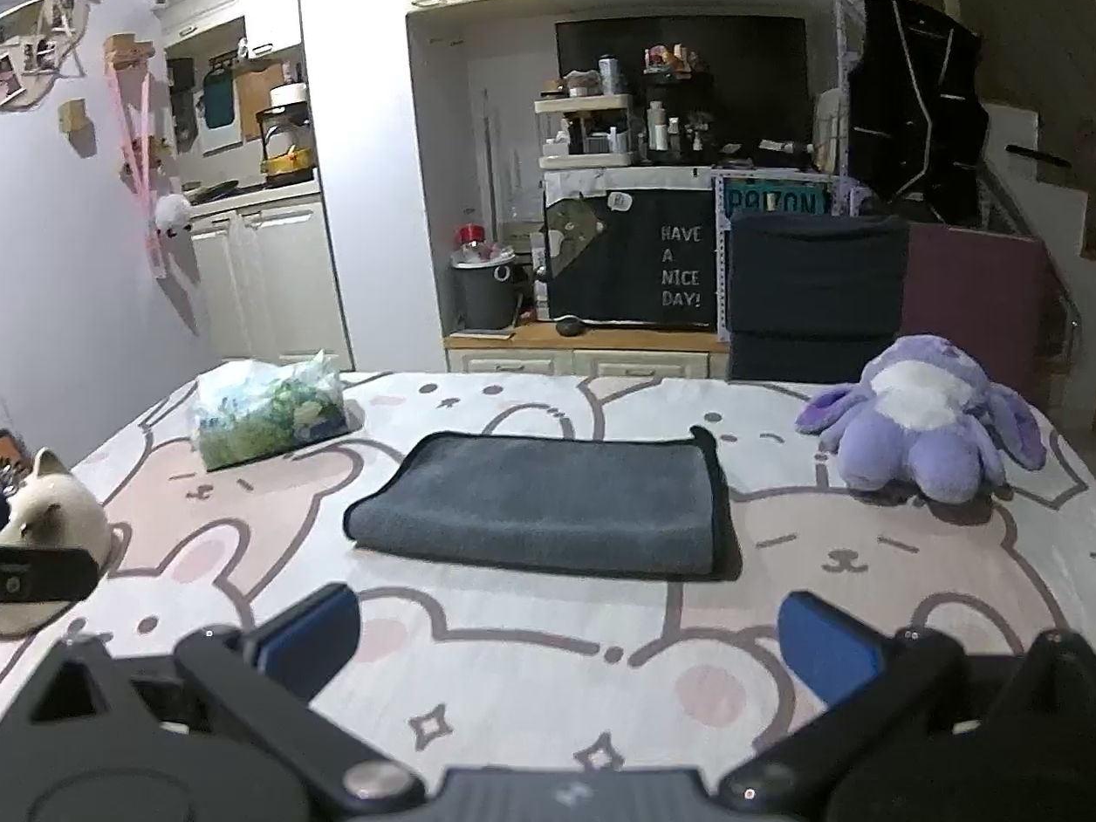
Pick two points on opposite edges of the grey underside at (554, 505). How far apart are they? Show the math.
Actual size ~ 28.7 cm
Edge pixels: (369, 498), (711, 511)
Size in pixels = sqrt((711 - 369)**2 + (511 - 498)**2) = 342 px
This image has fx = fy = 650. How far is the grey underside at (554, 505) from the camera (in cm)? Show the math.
Distance = focal length * actual size / size in pixels = 650 * 28.7 / 342 = 54.5 cm
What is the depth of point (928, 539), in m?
0.469
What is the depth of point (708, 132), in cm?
202.5
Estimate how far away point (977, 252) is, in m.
1.619
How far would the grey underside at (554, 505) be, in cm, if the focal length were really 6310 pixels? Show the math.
Distance = focal length * actual size / size in pixels = 6310 * 28.7 / 342 = 529.5 cm
